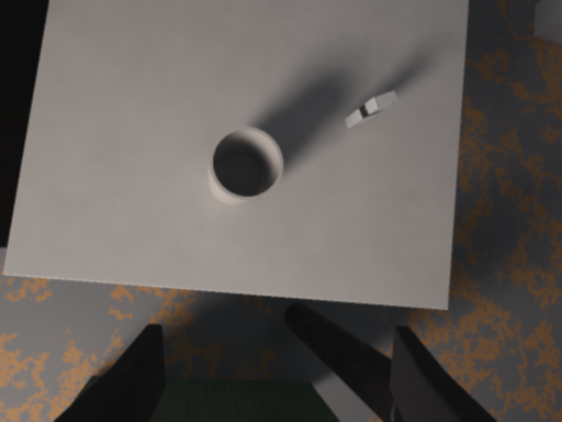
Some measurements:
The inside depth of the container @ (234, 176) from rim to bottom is 11 cm.
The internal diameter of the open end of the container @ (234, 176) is 7 cm.
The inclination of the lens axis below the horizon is 77 degrees.
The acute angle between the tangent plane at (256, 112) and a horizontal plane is 0 degrees.
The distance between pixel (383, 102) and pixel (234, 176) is 22 cm.
